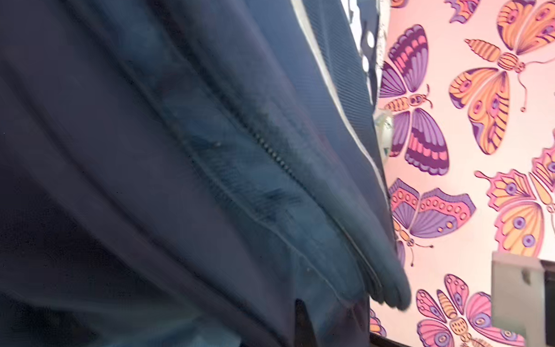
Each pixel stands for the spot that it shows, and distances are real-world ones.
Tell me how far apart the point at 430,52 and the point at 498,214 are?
1.155 feet

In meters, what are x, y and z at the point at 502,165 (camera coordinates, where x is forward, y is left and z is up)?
(0.625, -0.452, 0.018)

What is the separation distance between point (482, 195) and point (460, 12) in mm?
377

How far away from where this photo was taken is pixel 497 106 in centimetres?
62.8

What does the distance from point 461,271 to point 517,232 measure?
0.419 feet

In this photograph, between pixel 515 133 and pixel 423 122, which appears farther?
pixel 423 122

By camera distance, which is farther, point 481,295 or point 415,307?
point 415,307

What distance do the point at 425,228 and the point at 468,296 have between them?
0.140 metres

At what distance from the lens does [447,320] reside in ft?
2.222

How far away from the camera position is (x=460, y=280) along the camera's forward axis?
66.5 centimetres

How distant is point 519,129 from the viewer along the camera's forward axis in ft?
2.004

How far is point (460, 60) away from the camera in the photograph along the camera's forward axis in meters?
0.663

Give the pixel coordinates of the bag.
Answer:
(92, 109)

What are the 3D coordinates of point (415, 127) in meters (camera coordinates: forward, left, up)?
(0.709, -0.317, 0.101)

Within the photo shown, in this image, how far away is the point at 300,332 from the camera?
3.31 inches

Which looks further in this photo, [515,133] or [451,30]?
[451,30]

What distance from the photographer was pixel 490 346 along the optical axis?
2.099 ft

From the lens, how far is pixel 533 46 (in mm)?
597
